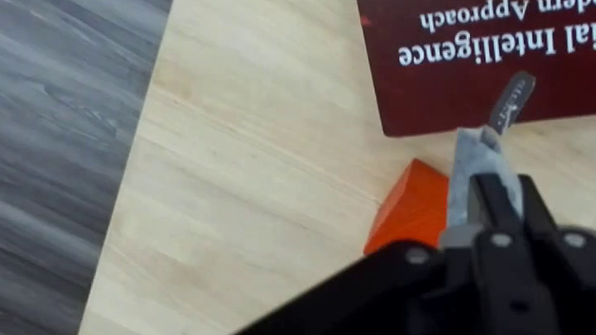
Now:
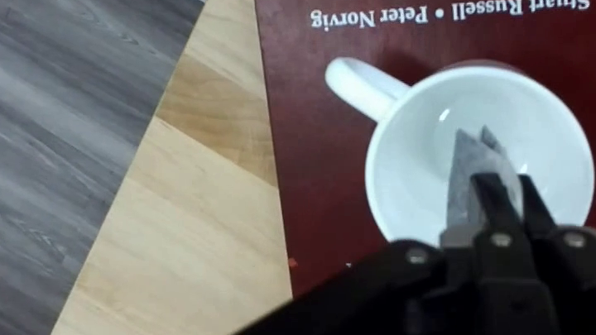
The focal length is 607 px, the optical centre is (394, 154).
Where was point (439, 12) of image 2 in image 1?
out of view
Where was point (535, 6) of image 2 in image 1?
out of view
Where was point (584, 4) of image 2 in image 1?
out of view
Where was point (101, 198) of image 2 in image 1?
[142, 70]
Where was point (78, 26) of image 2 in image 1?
out of view
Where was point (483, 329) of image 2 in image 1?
on the gripper
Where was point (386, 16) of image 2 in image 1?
out of view
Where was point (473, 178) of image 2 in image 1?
on the gripper
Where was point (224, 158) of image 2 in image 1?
out of view
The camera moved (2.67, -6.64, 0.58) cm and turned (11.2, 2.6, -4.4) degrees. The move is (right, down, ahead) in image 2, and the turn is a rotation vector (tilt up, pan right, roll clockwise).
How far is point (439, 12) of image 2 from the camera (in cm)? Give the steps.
Match in image 1: out of view, so can't triangulate
Depth by eye: about 29.0 cm
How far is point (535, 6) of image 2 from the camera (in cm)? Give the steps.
Match in image 1: out of view, so can't triangulate
Depth by eye: about 28.4 cm
